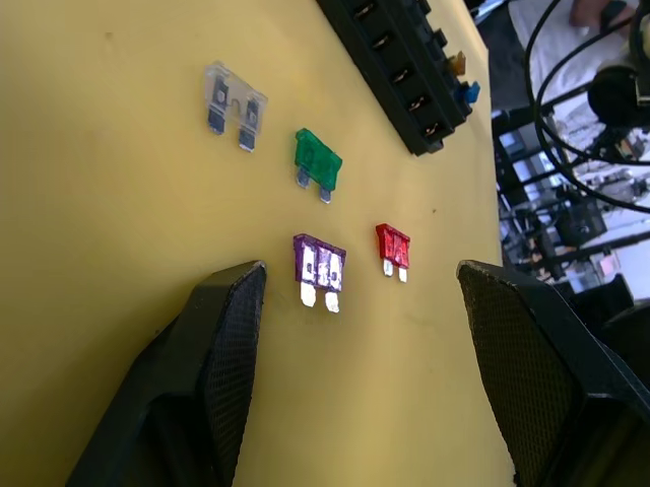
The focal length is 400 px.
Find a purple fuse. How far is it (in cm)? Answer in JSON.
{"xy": [319, 259], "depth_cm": 10.9}
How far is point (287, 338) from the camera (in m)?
0.095
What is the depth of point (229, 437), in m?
0.062
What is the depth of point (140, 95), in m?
0.086
